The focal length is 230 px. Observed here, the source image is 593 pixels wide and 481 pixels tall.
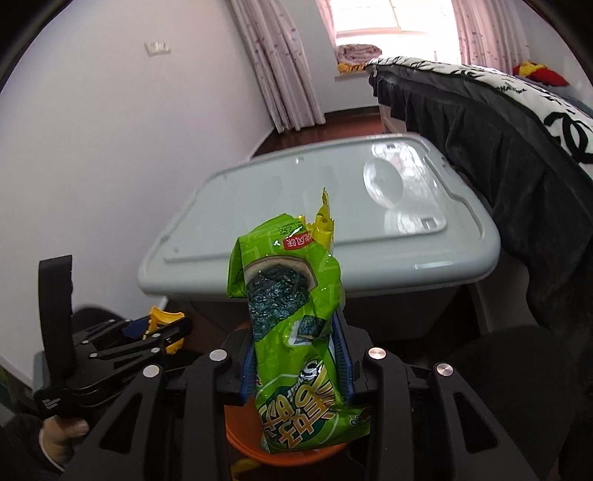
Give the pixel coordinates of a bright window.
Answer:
(389, 14)

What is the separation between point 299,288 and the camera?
0.092 metres

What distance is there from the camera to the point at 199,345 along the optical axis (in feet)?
2.229

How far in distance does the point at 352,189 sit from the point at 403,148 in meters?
0.209

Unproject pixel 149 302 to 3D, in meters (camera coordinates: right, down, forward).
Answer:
(-0.522, 0.160, 0.657)

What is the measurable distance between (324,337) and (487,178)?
41.5cm

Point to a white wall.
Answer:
(92, 140)

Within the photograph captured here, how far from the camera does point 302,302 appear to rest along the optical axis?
0.296 ft

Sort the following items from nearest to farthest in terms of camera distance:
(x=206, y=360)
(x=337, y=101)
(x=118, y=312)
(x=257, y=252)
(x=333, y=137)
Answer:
1. (x=206, y=360)
2. (x=257, y=252)
3. (x=118, y=312)
4. (x=333, y=137)
5. (x=337, y=101)

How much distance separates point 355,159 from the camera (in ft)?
1.526

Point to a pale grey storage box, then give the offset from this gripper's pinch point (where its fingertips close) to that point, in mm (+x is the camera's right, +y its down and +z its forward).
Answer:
(389, 307), offset (143, 44, 208)

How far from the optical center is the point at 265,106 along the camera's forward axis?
5.835 feet

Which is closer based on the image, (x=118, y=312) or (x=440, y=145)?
(x=440, y=145)

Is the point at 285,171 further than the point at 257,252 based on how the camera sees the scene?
Yes

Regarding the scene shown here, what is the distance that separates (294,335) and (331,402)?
31mm

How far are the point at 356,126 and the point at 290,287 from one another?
200.5 centimetres

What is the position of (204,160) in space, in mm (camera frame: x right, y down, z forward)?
(-474, -481, 997)

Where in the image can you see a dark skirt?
(500, 147)

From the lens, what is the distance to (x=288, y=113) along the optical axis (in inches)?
71.68

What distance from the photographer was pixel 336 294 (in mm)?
92

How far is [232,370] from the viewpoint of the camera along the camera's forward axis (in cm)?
7.2
